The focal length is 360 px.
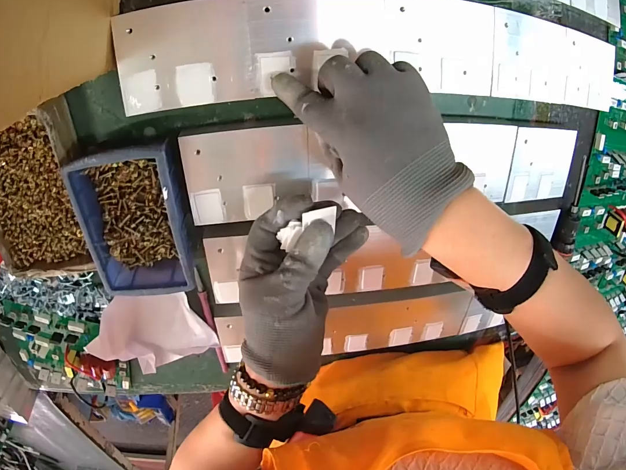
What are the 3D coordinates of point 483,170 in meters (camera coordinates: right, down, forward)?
(0.171, -0.062, 0.323)

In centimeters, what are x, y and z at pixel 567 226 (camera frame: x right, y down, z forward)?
(34.5, -0.9, 39.1)

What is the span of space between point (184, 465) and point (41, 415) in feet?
1.810

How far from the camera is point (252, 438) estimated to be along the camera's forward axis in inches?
11.05

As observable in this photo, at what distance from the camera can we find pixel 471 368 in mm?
428

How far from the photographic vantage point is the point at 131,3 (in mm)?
218

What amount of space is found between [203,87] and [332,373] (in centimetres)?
38.3

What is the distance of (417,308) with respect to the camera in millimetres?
419

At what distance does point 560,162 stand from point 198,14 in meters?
0.400

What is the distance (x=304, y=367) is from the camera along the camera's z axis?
0.269 metres

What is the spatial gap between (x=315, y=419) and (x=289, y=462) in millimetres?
74

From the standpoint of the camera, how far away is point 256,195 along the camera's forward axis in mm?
306

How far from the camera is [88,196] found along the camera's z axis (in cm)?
27.3

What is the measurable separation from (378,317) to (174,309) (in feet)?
0.805

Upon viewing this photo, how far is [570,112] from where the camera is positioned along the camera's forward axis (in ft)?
1.095

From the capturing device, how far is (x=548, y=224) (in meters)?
0.378

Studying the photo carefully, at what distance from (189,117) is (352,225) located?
16.6cm

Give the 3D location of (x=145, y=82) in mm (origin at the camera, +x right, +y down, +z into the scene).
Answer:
(-128, -118, 236)
